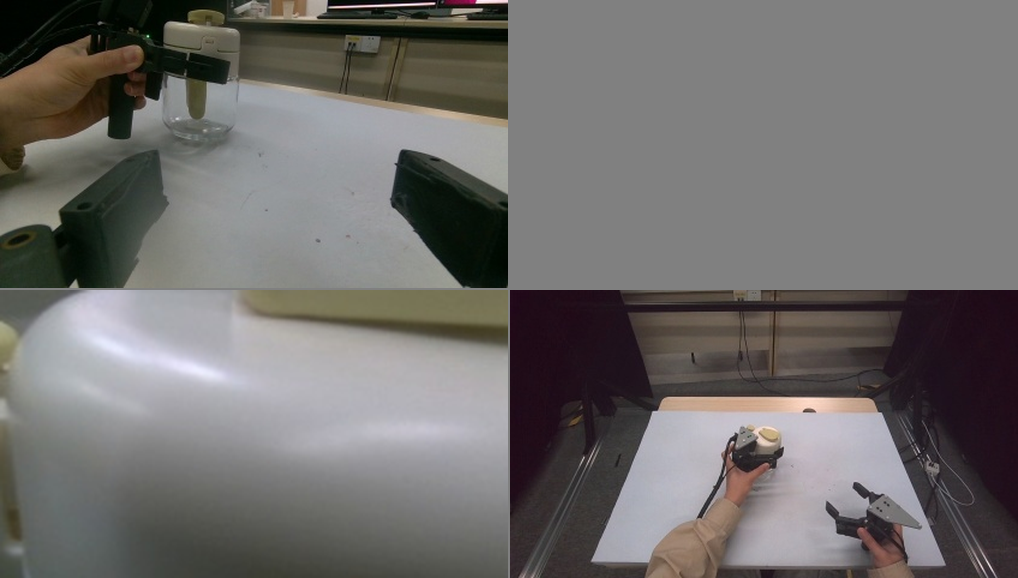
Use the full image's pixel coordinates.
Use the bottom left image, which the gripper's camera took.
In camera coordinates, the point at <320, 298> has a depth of 0.069 m.
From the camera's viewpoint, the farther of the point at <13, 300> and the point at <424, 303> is the point at <13, 300>.
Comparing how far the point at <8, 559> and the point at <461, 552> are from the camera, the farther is the point at <8, 559>.
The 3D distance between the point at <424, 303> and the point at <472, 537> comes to 0.032 m.
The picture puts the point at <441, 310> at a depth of 0.065 m.
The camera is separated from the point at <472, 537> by 0.046 m.
